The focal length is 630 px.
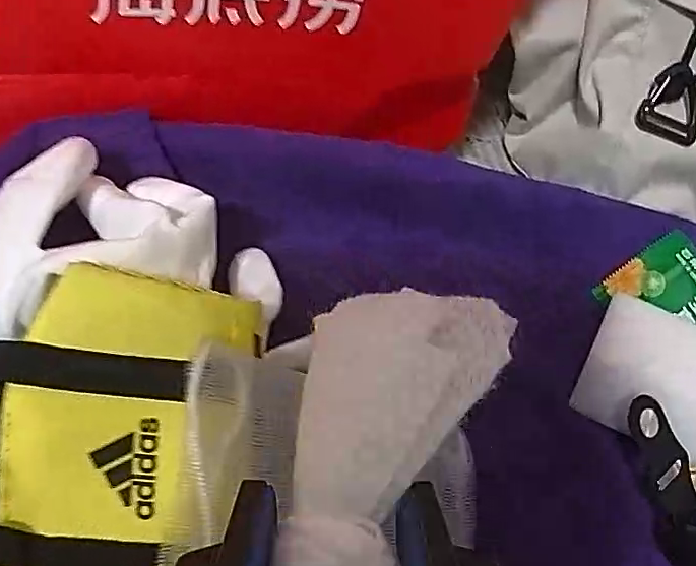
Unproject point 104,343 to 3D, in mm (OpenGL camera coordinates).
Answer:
(-61, -14, -146)

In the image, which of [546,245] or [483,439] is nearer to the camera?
[483,439]

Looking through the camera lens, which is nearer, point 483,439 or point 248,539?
point 248,539

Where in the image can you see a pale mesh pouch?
(223, 448)

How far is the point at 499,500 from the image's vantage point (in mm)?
204

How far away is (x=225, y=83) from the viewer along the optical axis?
0.228 meters

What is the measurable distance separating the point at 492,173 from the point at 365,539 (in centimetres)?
19.1

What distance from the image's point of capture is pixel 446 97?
0.841 ft

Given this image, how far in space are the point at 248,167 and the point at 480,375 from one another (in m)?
0.138

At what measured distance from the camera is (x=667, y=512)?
194 millimetres

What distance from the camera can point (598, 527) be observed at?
0.207 metres

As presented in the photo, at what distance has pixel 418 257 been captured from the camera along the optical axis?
257mm

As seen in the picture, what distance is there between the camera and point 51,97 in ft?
0.710

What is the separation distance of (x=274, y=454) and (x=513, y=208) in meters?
0.160

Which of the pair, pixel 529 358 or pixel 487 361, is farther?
pixel 529 358

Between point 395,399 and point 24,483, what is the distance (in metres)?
0.093

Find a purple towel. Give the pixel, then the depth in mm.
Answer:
(447, 226), 263 mm

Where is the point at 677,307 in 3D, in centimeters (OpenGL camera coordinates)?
(15.1, -0.8, -25.8)

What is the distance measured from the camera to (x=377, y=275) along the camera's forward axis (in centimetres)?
24.7
